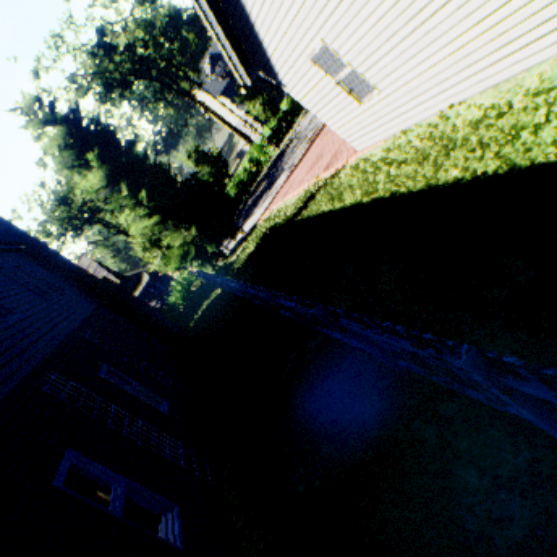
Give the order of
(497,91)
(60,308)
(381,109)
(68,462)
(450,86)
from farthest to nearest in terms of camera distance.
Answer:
(60,308), (381,109), (450,86), (497,91), (68,462)

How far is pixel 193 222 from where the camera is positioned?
1252 inches

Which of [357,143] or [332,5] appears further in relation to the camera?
[357,143]

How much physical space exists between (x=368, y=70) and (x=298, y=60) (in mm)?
1983

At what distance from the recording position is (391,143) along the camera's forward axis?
12.1 metres

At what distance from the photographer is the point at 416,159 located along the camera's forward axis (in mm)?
9473

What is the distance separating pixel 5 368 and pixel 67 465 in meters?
2.39

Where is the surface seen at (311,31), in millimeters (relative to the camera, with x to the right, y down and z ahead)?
(632, -4679, 10615)

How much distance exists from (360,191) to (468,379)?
7.62 meters

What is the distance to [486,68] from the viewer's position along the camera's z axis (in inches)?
337

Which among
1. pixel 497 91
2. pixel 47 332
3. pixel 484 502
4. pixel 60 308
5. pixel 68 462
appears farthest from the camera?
pixel 60 308

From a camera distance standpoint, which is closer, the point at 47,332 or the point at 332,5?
the point at 332,5

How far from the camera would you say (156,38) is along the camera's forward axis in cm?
4874

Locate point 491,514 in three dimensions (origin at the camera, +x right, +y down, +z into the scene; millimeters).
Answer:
(1573, 1749, 3693)

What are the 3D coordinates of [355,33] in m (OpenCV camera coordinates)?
(1.36, -4.29, 9.81)

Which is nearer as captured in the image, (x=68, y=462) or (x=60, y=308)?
(x=68, y=462)

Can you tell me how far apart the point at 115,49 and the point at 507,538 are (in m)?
50.9

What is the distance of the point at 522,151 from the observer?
256 inches

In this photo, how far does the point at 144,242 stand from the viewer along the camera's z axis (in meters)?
36.1

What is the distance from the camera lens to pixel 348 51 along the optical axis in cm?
1042

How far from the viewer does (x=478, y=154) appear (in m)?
7.38

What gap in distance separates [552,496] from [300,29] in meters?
9.81

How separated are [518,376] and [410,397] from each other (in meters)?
2.85
